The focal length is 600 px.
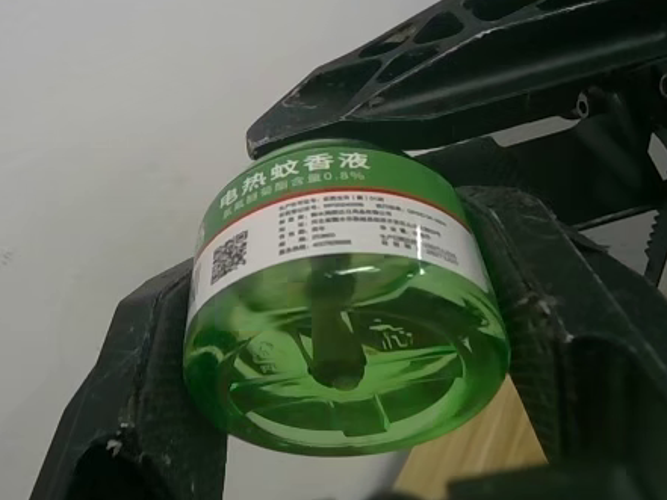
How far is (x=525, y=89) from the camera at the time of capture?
8.8 cm

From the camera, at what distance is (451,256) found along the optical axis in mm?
73

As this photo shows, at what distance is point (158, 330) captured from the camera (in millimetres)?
75

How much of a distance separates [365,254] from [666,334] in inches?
1.27

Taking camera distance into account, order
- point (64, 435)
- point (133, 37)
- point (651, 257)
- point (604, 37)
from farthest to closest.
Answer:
point (133, 37)
point (651, 257)
point (604, 37)
point (64, 435)

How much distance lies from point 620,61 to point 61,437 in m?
0.093

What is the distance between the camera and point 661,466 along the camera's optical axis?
6.6 cm

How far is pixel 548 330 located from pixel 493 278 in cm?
1.5

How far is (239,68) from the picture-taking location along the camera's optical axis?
0.321 metres

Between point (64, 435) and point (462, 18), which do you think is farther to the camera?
point (462, 18)

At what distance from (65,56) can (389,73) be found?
168 mm

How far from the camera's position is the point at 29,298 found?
20.8cm

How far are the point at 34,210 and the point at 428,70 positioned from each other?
17.1 cm

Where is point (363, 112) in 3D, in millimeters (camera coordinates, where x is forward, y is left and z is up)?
(87, -4, 20)

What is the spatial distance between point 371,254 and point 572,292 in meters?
0.023

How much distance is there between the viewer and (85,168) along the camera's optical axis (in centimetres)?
22.6

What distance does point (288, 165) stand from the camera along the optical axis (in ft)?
0.254

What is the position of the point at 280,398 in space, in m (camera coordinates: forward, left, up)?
(0.080, 0.007, -0.019)

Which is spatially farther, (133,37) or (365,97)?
(133,37)

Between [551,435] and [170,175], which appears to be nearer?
[551,435]

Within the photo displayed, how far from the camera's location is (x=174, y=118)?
10.75 inches

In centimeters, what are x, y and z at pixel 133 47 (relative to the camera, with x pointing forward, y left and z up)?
(24.4, 8.5, 8.7)

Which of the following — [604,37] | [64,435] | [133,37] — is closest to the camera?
[64,435]
